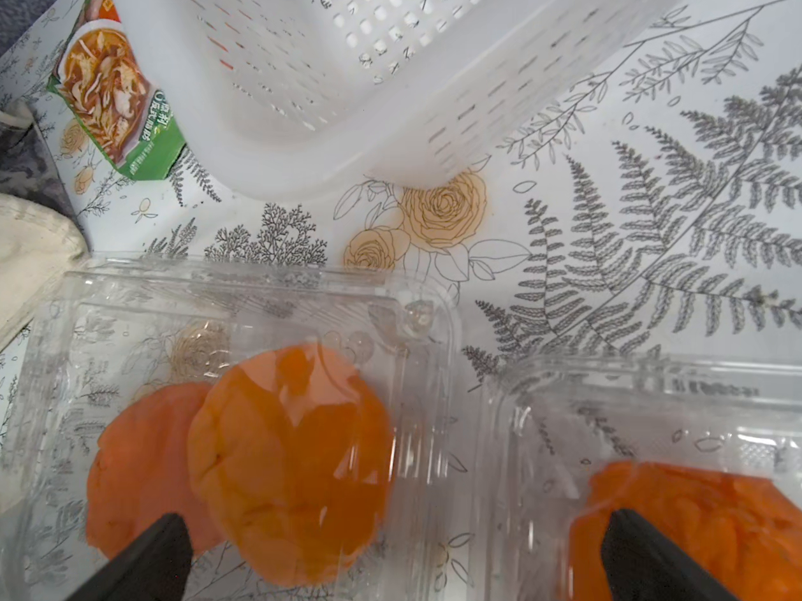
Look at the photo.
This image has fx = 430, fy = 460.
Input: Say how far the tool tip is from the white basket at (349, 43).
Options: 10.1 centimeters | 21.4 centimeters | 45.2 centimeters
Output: 21.4 centimeters
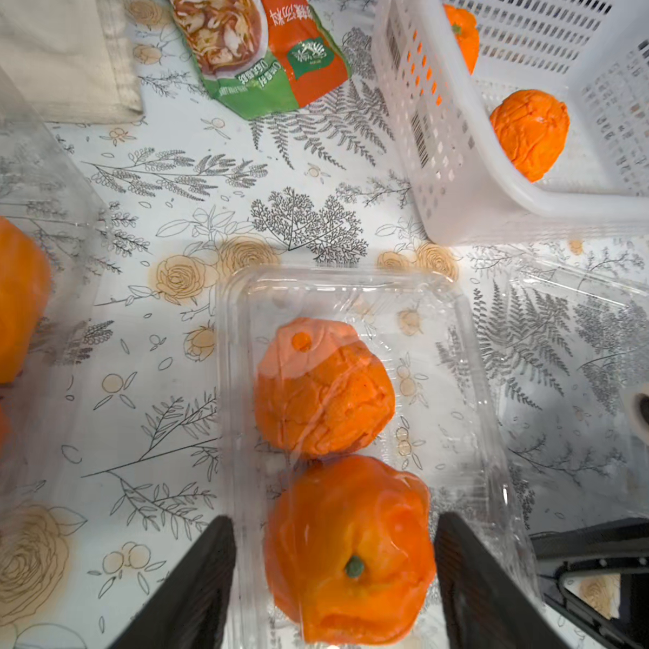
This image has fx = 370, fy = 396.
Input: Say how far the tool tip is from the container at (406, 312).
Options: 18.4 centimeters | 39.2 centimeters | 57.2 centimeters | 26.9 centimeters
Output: 18.4 centimeters
